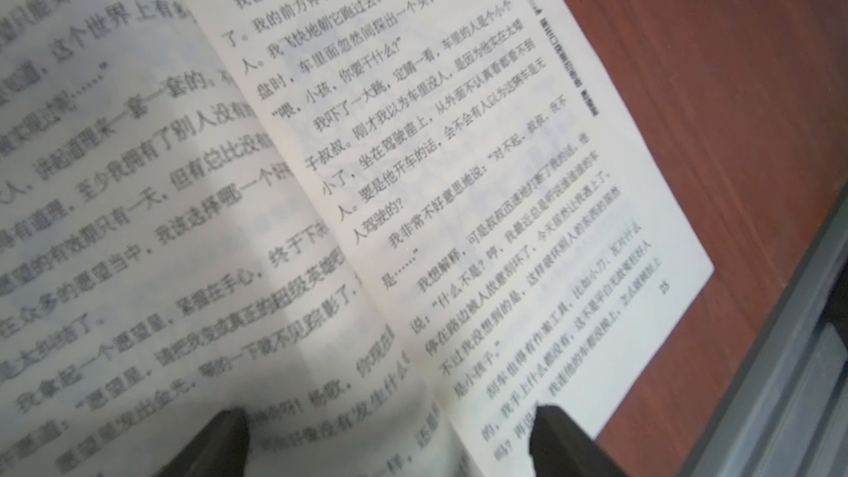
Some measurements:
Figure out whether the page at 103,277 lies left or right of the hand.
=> Left.
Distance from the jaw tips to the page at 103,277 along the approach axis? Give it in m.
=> 0.011 m.
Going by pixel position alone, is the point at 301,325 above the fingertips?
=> Yes.
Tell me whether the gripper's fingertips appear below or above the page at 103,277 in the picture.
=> Below.
